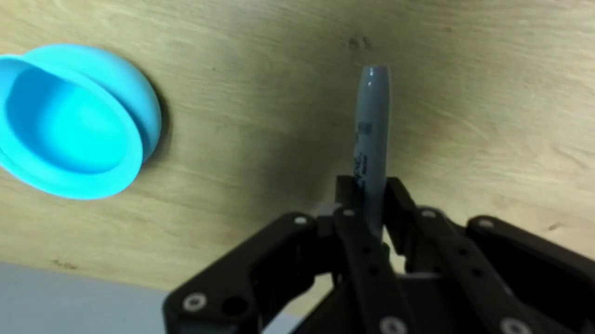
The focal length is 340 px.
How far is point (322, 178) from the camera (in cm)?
33.1
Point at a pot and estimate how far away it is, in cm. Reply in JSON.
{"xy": [74, 125], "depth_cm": 25.9}
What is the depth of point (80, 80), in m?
0.193
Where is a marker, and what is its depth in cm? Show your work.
Pixel: (373, 120)
Endpoints: (354, 150), (387, 152)
Apparent size = √((387 - 354)² + (152 - 150)²) = 33 px
True size ≈ 1.5 cm
Distance = focal length × true size / apparent size = 340 × 1.5 / 33 = 15.5 cm
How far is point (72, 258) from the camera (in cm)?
37.5
